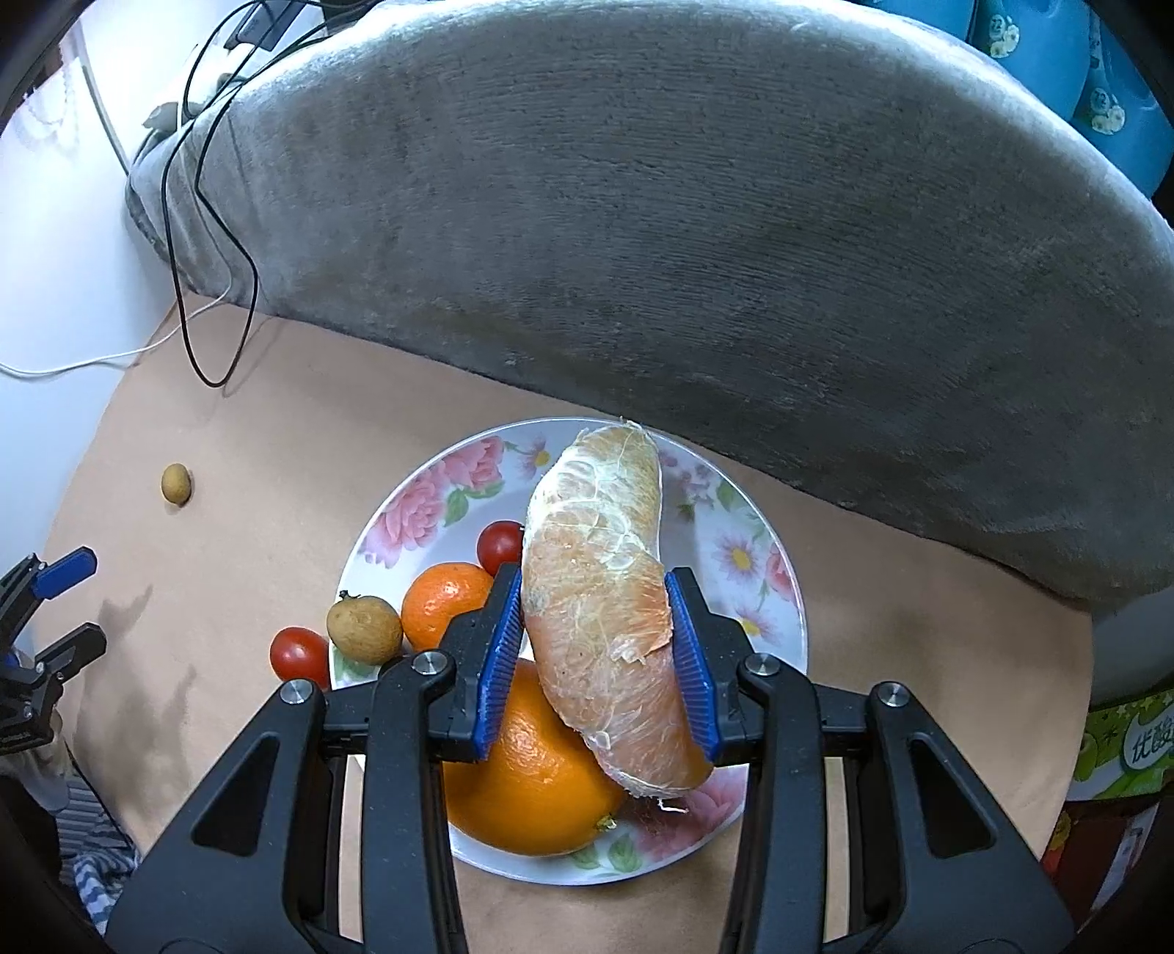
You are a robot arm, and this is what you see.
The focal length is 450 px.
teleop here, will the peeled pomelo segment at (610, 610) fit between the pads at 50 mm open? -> yes
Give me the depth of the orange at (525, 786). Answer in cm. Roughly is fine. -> 9 cm
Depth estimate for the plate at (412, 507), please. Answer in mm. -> 176 mm
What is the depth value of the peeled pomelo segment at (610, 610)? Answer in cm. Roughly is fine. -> 10 cm
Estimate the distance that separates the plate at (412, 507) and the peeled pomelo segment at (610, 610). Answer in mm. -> 112 mm
